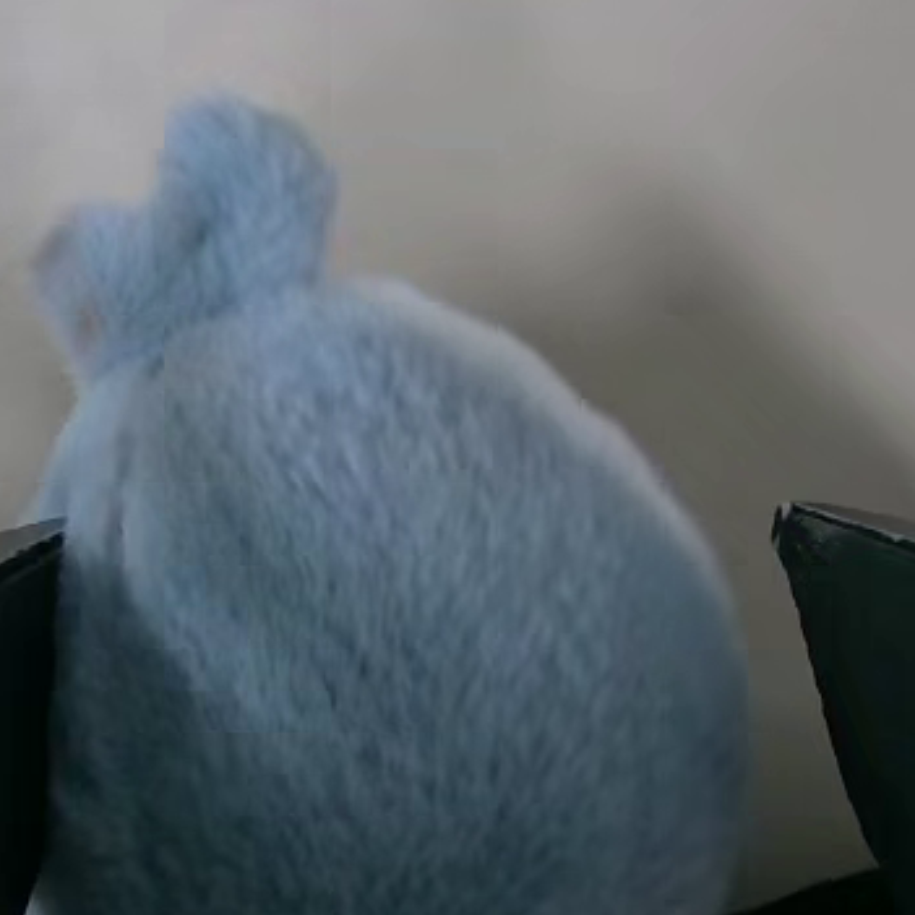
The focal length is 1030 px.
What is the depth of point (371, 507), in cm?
7.9
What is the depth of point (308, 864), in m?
0.07
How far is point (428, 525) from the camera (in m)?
0.08
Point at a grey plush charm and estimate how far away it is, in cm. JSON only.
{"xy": [371, 679], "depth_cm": 7.5}
